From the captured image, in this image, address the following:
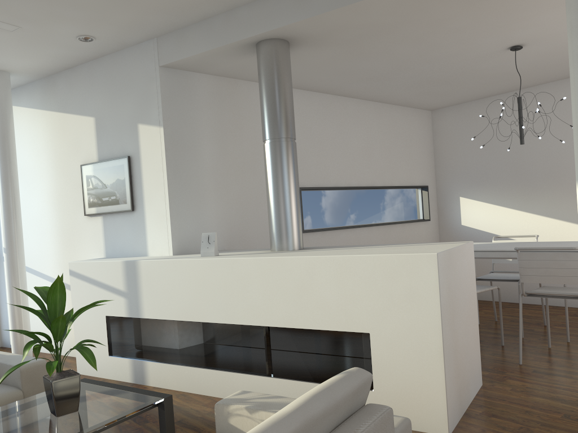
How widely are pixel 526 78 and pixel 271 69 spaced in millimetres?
2783

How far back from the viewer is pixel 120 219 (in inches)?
152

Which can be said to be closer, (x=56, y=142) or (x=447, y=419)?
(x=447, y=419)

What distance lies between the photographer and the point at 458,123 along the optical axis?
221 inches

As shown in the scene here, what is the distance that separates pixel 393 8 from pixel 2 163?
10.5 ft

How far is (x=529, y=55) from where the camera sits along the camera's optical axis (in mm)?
3934

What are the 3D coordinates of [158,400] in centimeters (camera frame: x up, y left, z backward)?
(-76, 58, -221)

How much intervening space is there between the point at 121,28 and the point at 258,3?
0.98 m

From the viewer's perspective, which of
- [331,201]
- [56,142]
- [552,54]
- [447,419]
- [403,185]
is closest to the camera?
[447,419]

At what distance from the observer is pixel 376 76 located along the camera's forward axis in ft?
13.9

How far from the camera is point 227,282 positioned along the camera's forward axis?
2.94 meters

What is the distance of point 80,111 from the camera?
4055 millimetres

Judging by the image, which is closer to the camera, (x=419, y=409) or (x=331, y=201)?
(x=419, y=409)

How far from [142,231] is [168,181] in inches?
17.8

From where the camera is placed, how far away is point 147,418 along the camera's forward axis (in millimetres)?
2773

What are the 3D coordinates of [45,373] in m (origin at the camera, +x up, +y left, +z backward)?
(-0.82, 1.39, -2.85)

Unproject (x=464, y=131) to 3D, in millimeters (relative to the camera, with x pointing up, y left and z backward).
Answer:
(1091, -1957, -5570)

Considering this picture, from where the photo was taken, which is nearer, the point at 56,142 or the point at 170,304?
the point at 170,304

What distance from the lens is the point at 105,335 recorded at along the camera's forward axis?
11.7 feet

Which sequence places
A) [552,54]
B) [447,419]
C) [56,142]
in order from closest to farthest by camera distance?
[447,419] → [552,54] → [56,142]

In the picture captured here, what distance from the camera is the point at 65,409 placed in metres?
2.11

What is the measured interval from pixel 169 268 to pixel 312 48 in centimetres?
177

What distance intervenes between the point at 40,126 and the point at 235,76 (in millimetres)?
1807
